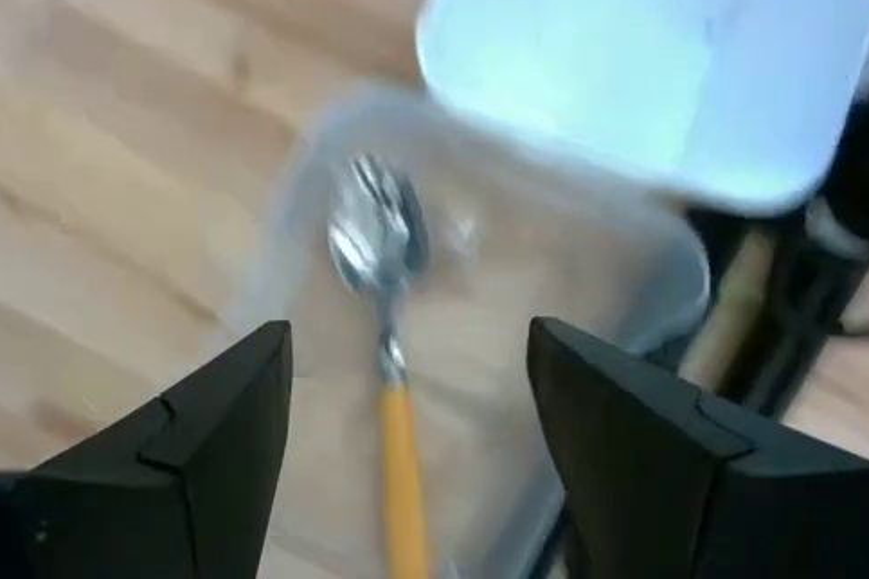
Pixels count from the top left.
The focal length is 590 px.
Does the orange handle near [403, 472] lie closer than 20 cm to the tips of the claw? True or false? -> True
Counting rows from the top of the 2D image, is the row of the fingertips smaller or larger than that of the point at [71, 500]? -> Smaller
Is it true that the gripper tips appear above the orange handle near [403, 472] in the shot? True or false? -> True
